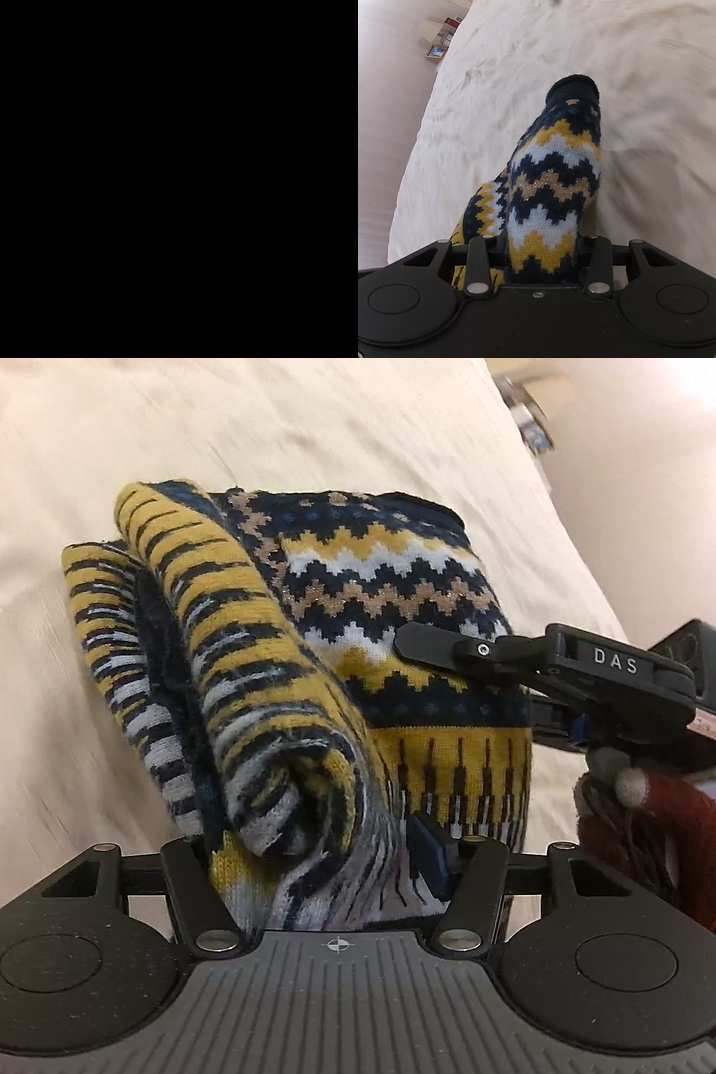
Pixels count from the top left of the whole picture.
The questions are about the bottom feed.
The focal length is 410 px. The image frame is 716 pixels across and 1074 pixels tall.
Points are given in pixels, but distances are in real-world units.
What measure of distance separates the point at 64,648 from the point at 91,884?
0.338ft

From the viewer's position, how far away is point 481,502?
504 mm

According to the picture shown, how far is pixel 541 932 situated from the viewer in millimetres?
59

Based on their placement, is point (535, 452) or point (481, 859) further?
point (535, 452)

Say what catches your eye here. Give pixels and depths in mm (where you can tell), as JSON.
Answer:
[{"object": "small knit sweater", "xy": [320, 666]}, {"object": "cream bedspread", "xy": [38, 522], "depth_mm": 124}]

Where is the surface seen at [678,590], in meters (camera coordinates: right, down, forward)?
(1.442, -0.568, 1.352)

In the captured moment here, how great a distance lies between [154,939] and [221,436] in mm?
268

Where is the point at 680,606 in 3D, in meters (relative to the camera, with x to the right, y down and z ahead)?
(1.439, -0.497, 1.358)

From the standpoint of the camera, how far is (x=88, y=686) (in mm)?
137

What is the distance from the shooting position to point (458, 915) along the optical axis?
6.8 centimetres

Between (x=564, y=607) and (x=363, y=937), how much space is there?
2.030 feet

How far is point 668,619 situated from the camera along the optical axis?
4.584 feet

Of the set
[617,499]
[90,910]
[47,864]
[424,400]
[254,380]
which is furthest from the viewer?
[617,499]

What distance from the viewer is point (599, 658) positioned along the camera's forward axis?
130mm

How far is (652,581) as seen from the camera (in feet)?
4.681

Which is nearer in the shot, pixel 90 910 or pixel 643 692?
pixel 90 910

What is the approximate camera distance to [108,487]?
0.151 metres

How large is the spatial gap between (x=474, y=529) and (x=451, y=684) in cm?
37.0
